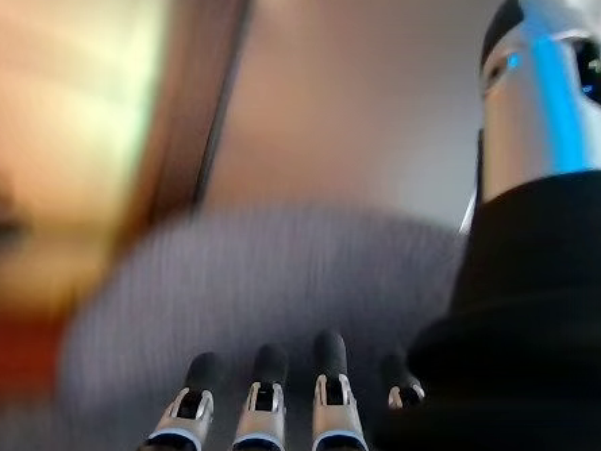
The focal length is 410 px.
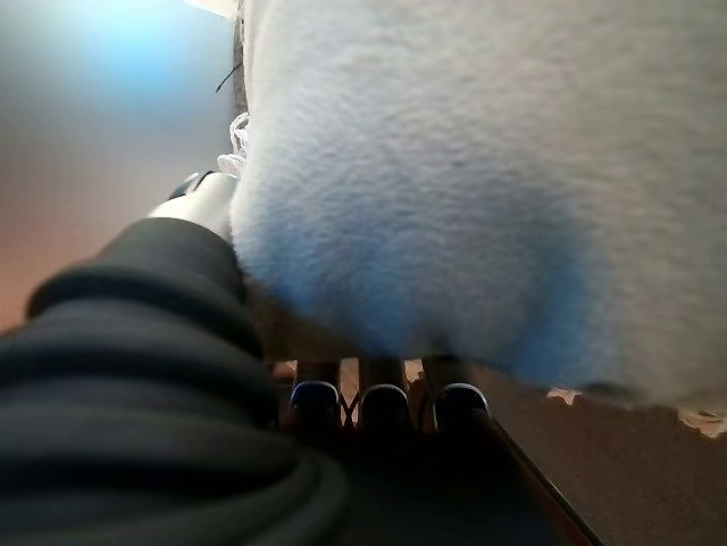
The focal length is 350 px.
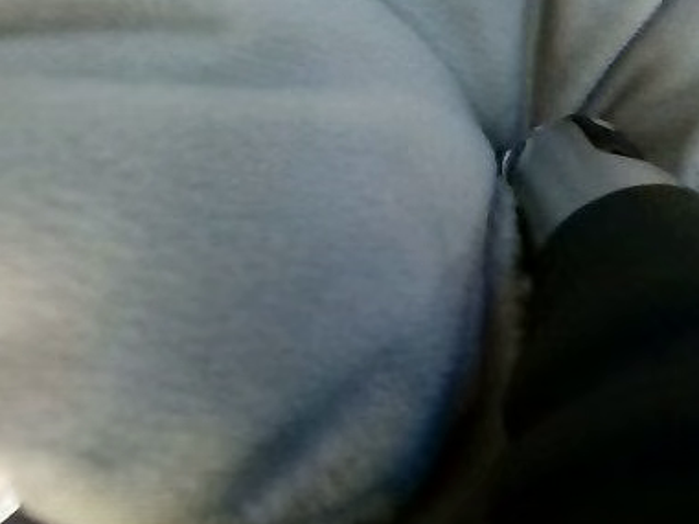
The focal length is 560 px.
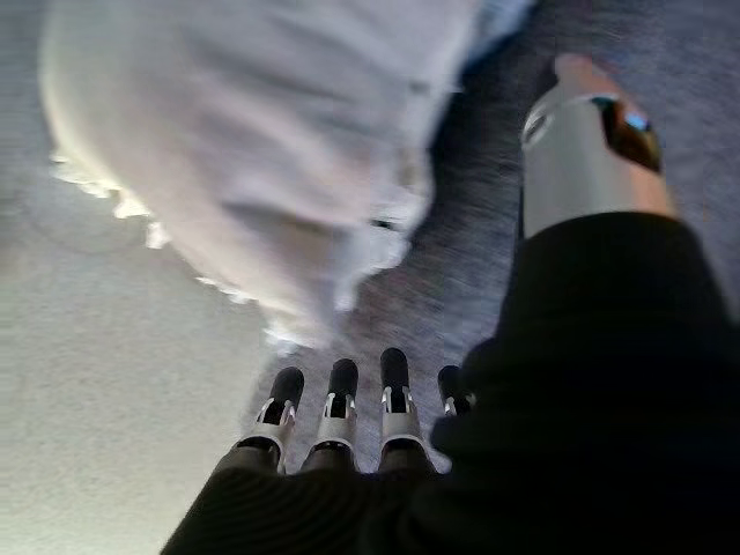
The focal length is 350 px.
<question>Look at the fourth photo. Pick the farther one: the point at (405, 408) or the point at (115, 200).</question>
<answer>the point at (115, 200)</answer>
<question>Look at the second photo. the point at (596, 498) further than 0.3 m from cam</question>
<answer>yes</answer>
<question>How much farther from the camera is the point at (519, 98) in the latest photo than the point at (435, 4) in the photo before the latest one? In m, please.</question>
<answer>0.114 m</answer>
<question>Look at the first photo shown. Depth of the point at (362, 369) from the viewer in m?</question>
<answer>approx. 0.718 m</answer>
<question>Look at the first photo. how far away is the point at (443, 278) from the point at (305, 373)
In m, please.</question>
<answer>approx. 0.302 m</answer>
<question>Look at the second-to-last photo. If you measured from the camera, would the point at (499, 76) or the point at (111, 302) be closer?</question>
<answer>the point at (111, 302)</answer>
